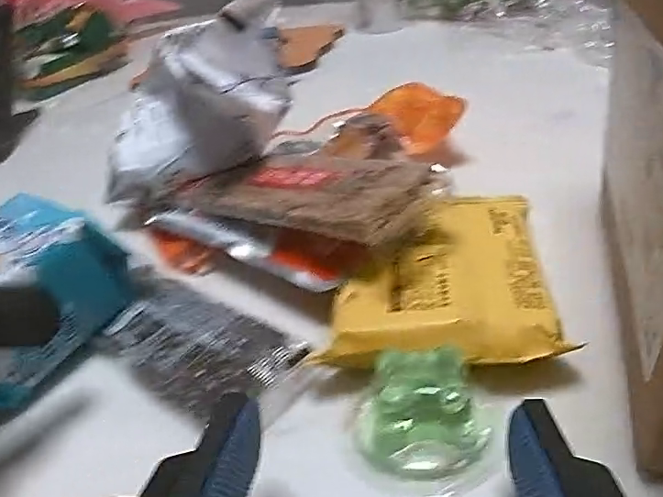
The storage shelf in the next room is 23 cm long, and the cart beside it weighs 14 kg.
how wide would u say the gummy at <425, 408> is Approximately 3.4 cm.
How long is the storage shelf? 23 cm
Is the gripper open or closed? The gripper is open.
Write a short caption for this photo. A gripper reaches toward a green bear-shaped item on a white table scattered with colourful packets.
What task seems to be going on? Picking up the green bear-shaped item
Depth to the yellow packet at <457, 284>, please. Approximately 17.6 cm.
